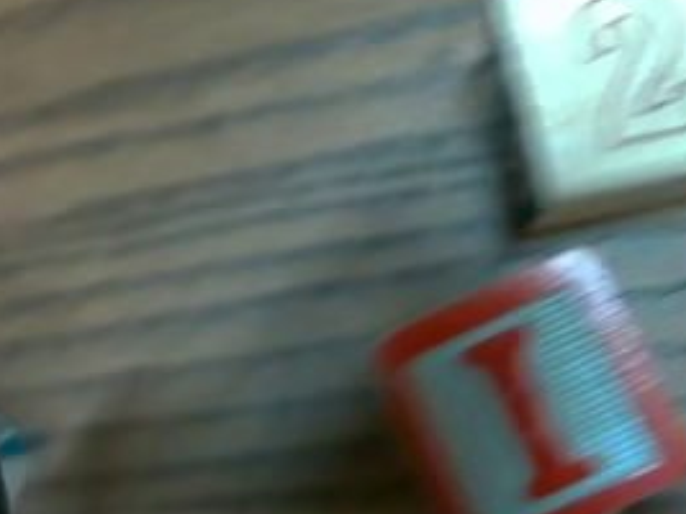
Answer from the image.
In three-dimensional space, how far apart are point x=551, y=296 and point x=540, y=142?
0.8 in
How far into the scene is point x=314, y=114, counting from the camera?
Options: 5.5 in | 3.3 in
5.5 in
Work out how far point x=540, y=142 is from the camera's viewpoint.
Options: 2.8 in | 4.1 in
4.1 in
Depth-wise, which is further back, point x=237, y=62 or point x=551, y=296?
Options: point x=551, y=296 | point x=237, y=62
point x=237, y=62
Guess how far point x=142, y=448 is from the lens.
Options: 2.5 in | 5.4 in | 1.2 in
5.4 in
